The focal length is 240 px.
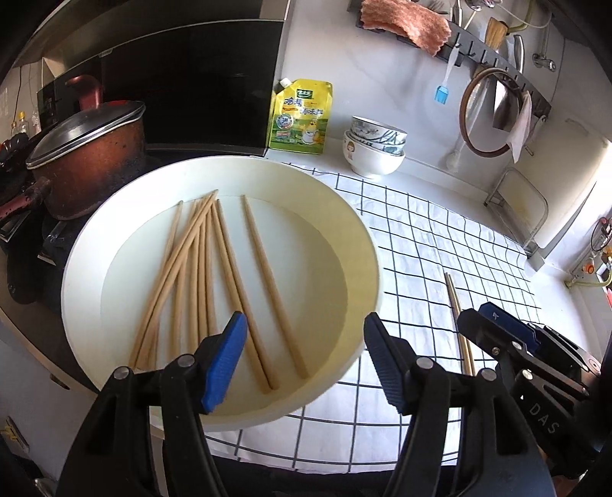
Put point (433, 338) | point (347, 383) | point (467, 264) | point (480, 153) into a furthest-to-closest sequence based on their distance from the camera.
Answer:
1. point (480, 153)
2. point (467, 264)
3. point (433, 338)
4. point (347, 383)

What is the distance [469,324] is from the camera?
0.119 meters

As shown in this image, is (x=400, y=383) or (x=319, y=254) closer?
(x=400, y=383)

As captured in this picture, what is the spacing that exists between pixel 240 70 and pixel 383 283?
0.449m

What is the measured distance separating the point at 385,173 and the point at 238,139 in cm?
32.2

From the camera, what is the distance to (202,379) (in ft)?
0.220

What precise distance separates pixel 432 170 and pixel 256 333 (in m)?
0.598

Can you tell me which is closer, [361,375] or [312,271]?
[361,375]

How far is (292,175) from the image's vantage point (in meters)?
0.274

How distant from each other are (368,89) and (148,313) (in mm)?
567

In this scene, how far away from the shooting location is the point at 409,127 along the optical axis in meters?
0.470

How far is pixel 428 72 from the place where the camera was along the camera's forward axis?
0.356m

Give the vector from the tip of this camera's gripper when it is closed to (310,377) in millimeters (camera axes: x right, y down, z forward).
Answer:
(4, 62, 38)

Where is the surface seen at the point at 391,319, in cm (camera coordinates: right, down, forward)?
(9.8, 7.2, 25.0)

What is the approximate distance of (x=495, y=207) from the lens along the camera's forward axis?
0.540 metres

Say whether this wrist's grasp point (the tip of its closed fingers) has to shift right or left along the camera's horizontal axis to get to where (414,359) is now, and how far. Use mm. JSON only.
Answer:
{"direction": "right", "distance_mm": 41}

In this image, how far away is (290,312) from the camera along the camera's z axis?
0.687ft

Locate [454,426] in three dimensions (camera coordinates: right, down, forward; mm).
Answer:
(161, 184, 164)

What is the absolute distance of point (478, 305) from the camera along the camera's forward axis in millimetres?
288

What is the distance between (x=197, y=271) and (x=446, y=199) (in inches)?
22.60

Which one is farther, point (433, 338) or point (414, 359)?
point (433, 338)

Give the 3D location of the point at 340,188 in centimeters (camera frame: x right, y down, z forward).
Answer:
(6.2, -12.1, 40.4)

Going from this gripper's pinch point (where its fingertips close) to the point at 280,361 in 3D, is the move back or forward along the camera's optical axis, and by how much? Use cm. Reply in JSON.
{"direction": "forward", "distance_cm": 4.5}

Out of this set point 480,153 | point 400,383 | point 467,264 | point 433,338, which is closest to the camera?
point 400,383

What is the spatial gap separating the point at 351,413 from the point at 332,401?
0.070 feet

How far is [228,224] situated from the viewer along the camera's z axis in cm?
26.7

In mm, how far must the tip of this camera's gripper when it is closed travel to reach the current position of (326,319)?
85
